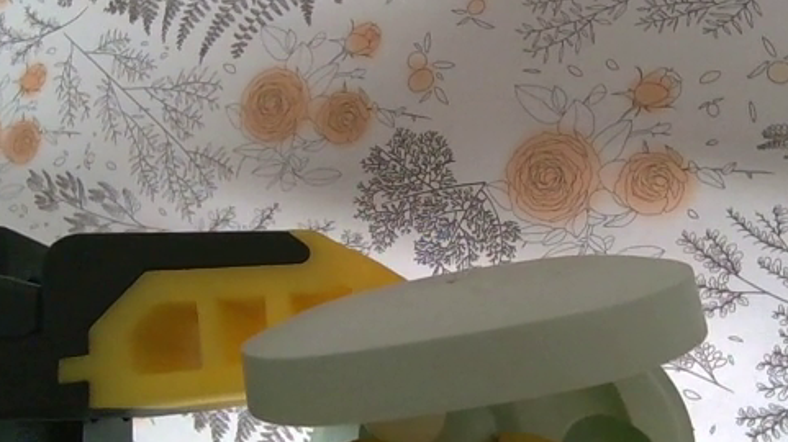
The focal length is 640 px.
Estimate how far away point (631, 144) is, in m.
0.267
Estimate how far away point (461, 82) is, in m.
0.295
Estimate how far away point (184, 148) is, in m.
0.342
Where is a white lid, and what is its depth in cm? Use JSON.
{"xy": [490, 336], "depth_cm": 6.6}
